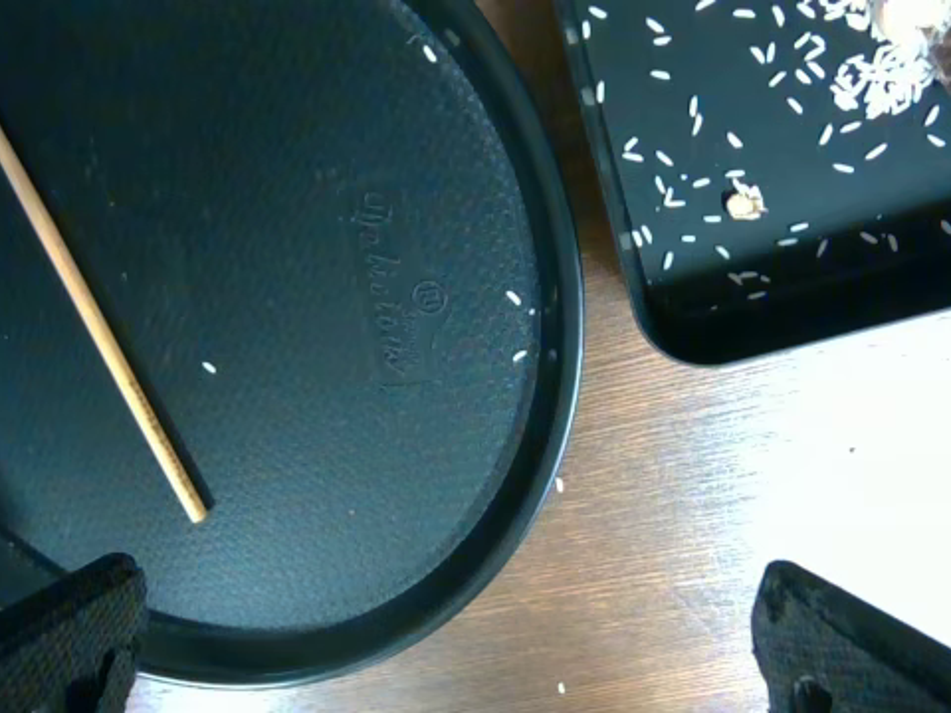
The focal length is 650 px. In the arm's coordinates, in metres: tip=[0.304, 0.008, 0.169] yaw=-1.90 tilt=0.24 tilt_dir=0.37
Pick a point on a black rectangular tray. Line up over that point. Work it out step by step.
Black rectangular tray: pixel (793, 294)
Where the gripper would land: (514, 336)
Error right in the picture ≈ 0.104 m
Error up in the picture ≈ 0.021 m
Picture right, in the arm's axes = (cos(yaw), sin(yaw)) = (cos(-1.90), sin(-1.90)) = (-0.323, -0.946)
Picture up, in the arm's axes = (-sin(yaw), cos(yaw)) = (0.946, -0.323)
Move = error right * picture right + error up * picture up = 0.104 * (-0.323, -0.946) + 0.021 * (0.946, -0.323) = (-0.014, -0.105) m
Goal = tip + move = (0.304, 0.008) + (-0.014, -0.105) = (0.290, -0.097) m
Distance to move = sqrt((-0.014)^2 + (-0.105)^2) = 0.106 m
Lined up before the move (within 0.02 m)? 0.106 >= 0.02, so no
